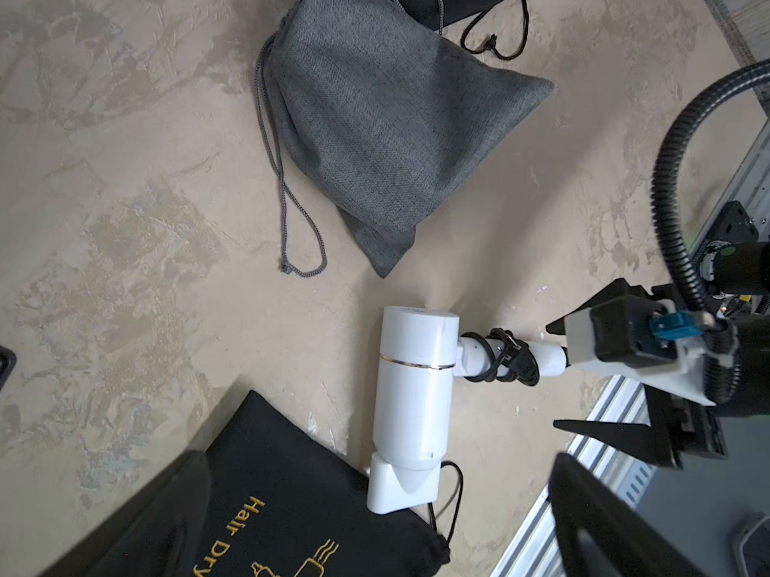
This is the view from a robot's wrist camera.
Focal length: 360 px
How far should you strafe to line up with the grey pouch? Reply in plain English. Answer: Centering the tool tip on the grey pouch calls for a sideways translation of 6mm right.
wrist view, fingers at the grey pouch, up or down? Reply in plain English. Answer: In image space, the end effector points at the grey pouch after moving up.
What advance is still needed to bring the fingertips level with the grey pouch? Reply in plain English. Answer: Only counting the approach direction, the grey pouch is forward of the fingertip plane by 234mm.
